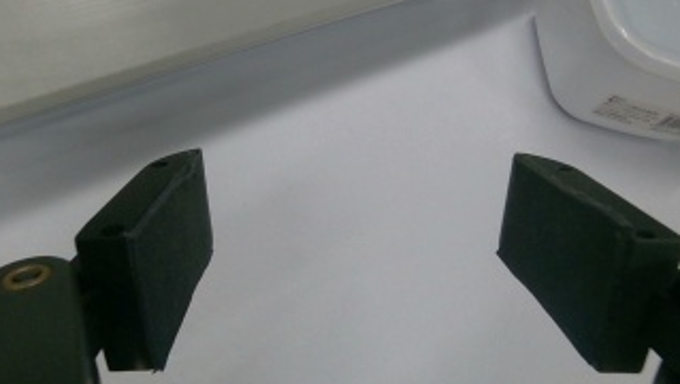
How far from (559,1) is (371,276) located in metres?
0.239

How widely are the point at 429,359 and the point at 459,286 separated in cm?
4.0

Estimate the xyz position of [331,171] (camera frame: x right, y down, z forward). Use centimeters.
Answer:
(-0.5, -1.0, 24.0)

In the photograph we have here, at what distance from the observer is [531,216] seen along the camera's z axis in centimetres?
10.1

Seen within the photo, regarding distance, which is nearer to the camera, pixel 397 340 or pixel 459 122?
pixel 397 340

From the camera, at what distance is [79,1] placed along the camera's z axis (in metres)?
0.232

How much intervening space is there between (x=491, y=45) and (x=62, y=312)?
12.85 inches

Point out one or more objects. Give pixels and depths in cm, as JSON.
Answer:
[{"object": "container", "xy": [655, 39], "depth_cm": 25.9}]

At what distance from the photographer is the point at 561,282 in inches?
3.63

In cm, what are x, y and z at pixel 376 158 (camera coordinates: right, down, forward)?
(1.9, -1.8, 25.1)

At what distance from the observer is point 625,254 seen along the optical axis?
0.252 ft

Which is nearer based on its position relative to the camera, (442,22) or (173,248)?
(173,248)

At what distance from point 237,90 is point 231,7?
50 millimetres

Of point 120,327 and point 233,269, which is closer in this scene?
point 120,327

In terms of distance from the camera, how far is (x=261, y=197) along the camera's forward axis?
0.724ft

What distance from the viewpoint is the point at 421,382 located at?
0.650 ft

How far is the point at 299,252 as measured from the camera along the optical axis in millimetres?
212

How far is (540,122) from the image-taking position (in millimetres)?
304
